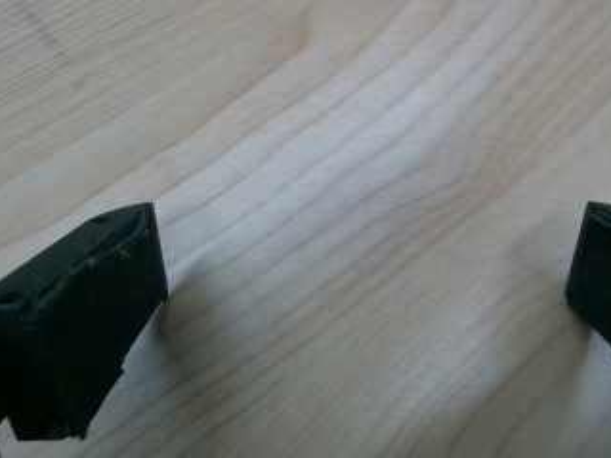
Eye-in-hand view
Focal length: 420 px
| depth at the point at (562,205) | 9.8 cm. |
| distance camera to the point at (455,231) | 9.8 cm. |
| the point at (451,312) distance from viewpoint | 9.1 cm. |
